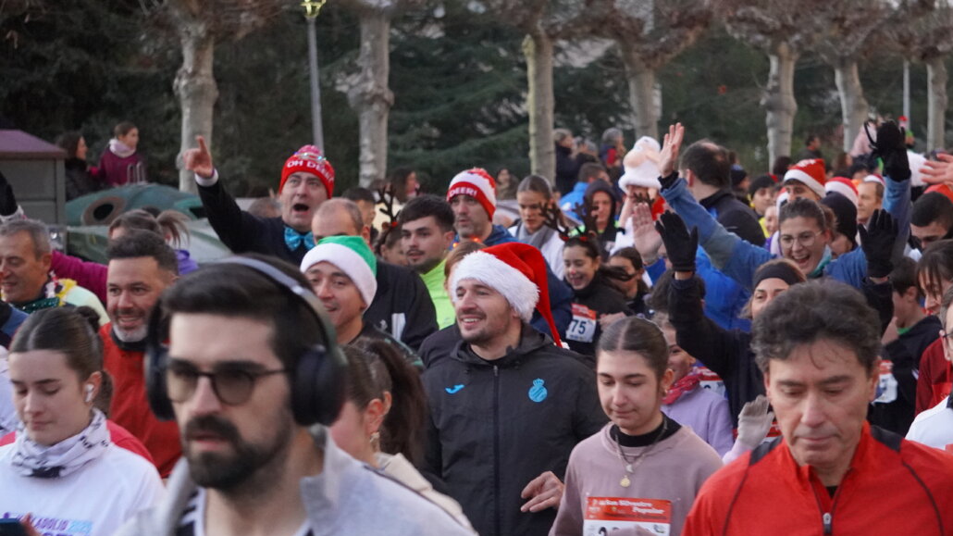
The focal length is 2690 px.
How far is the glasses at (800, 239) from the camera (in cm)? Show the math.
Endpoints: (778, 240), (816, 238)
Physical span ≈ 12.7 cm
Span in the image = √((816 - 778)² + (240 - 238)²) = 38 px
Depth = focal length × physical span / span in the image = 2690 × 12.7 / 38 = 899.0 cm
